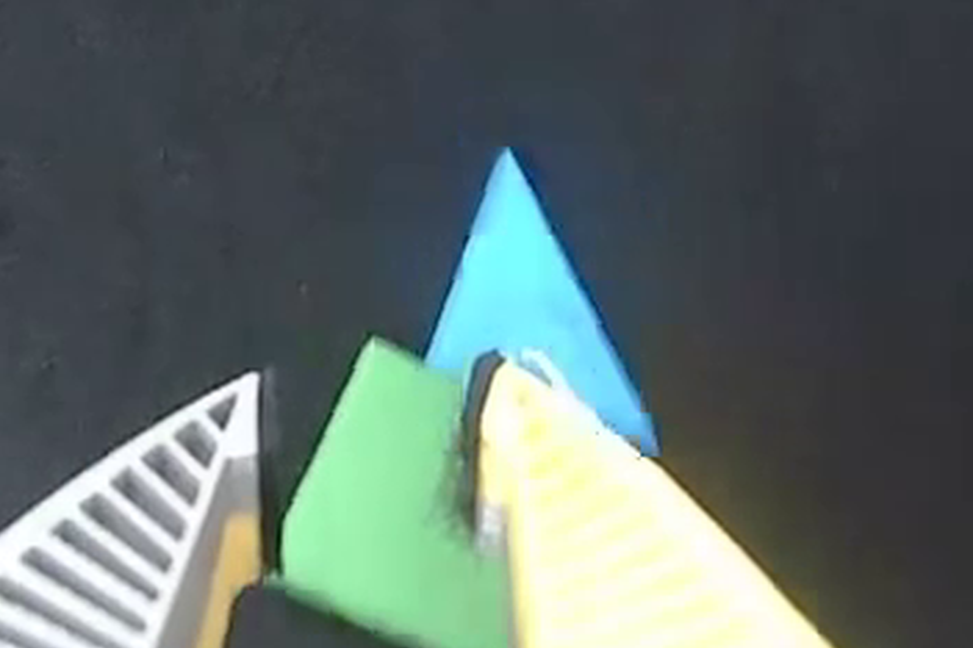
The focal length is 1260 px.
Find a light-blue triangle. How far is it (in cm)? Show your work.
Pixel: (519, 292)
Endpoints: (444, 370), (589, 295)
Size in pixels = sqrt((589 - 444)**2 + (370 - 295)**2) = 163 px
Physical size ~ 2.4 cm
Distance from the camera = focal length * physical size / size in pixels = 1260 * 2.4 / 163 = 18.6 cm
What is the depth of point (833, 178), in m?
0.193
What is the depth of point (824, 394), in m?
0.186
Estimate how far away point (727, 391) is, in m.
0.185
